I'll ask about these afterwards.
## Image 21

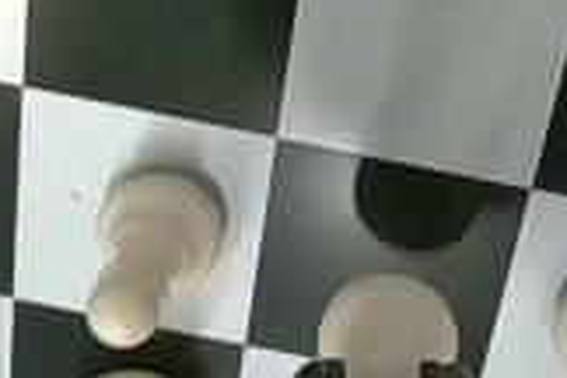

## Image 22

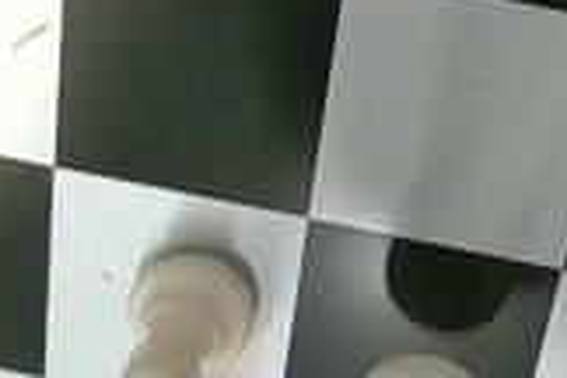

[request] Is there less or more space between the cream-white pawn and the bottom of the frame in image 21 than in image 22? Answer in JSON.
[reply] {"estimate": "more"}
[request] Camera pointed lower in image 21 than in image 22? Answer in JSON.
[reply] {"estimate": "yes"}
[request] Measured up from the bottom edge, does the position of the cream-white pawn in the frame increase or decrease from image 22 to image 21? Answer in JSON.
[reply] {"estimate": "increase"}
